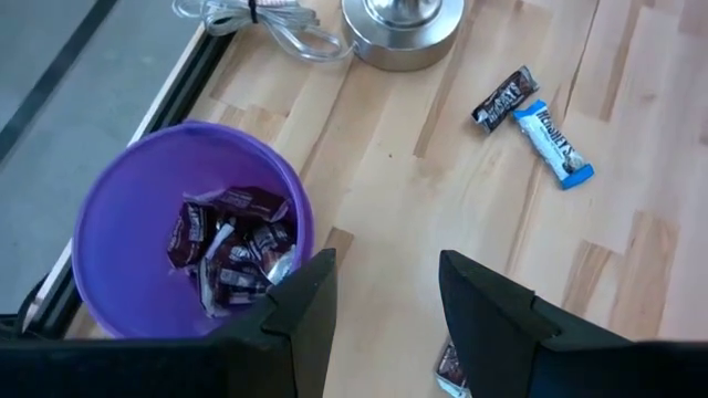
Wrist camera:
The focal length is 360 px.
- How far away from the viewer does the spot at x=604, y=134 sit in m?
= 0.36
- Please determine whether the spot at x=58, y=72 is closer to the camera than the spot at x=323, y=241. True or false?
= False.
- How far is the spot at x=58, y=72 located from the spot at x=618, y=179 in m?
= 1.76
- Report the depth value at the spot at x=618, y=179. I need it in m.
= 0.35
